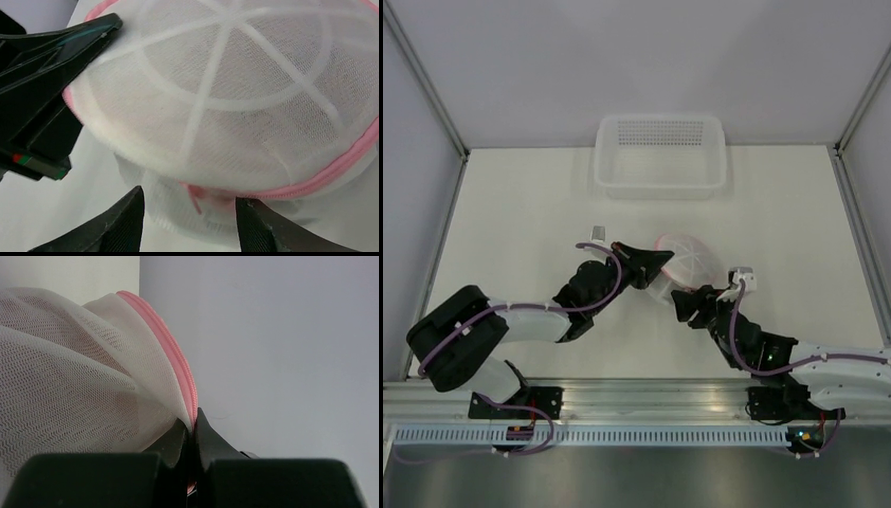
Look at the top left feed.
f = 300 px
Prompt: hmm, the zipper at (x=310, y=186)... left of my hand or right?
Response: right

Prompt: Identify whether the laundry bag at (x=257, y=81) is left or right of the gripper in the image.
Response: right

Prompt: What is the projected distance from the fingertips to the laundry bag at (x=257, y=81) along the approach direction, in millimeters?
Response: 20 mm

